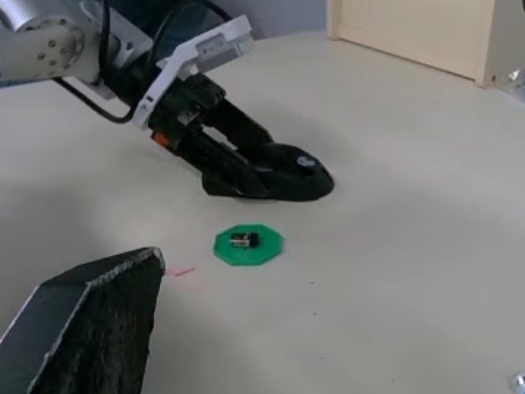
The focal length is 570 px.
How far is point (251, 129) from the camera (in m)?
0.465
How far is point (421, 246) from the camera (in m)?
0.384
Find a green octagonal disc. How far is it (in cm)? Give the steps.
Position in the image: (267, 249)
Opposite edges: (214, 245), (282, 245)
Apparent size = 282 - 214 = 68 px
Actual size ~ 4.6 cm
Depth = focal length * actual size / apparent size = 570 * 4.6 / 68 = 38.6 cm
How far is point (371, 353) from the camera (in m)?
0.298
